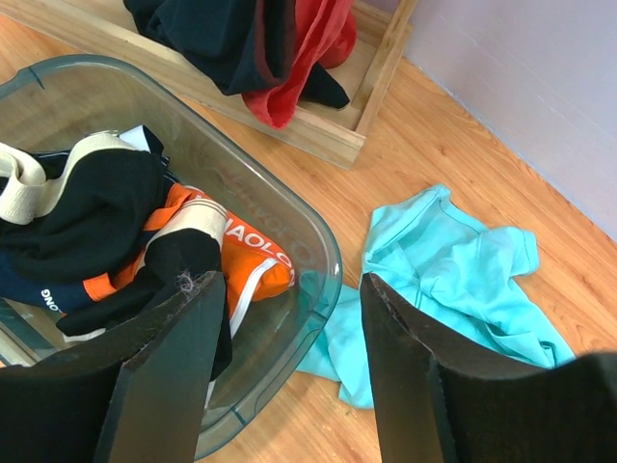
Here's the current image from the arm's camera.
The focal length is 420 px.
Q: How far must I translate sideways so my jaws align with the teal cloth @ (449, 262) in centimetres? Round it. Answer in a sentence.
A: In the left-right direction, the teal cloth @ (449, 262) is displaced from the claw by 16 cm to the right.
Q: How deep is the teal cloth @ (449, 262) relative to the fingertips, in the gripper's pointing direction in centimetres? Round it. Answer in a sentence.
A: Measured along the approach axis, the fingertips are short of the teal cloth @ (449, 262) by 18 cm.
